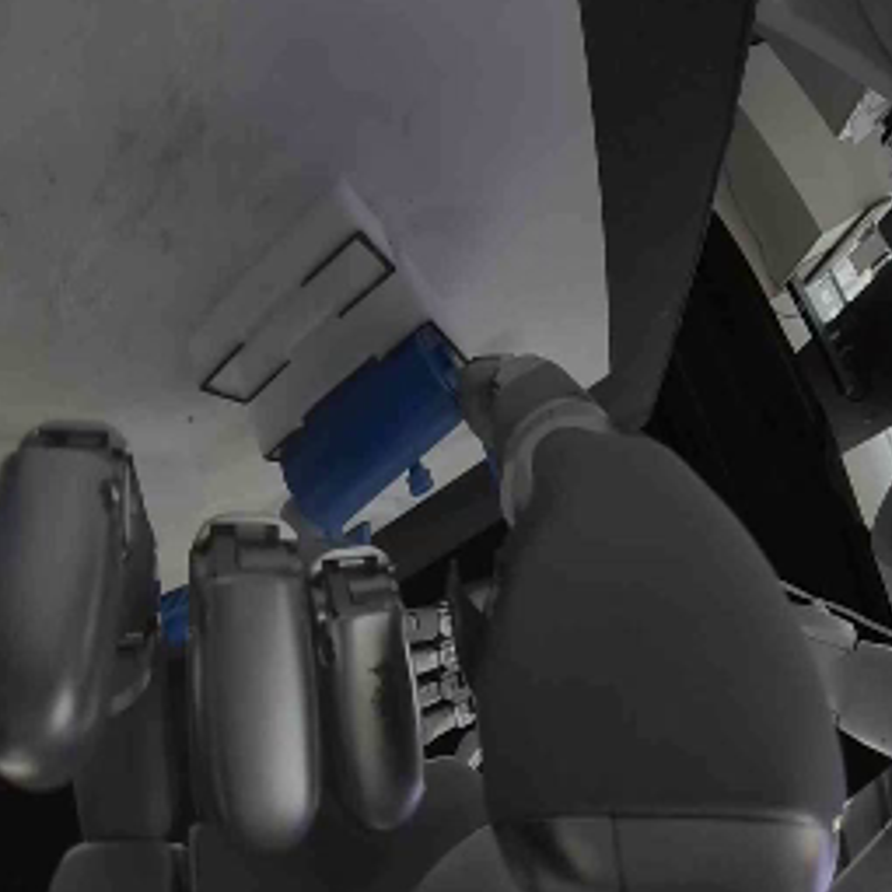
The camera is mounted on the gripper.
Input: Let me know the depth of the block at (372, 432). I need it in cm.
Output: 13.3 cm
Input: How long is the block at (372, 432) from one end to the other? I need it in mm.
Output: 59 mm
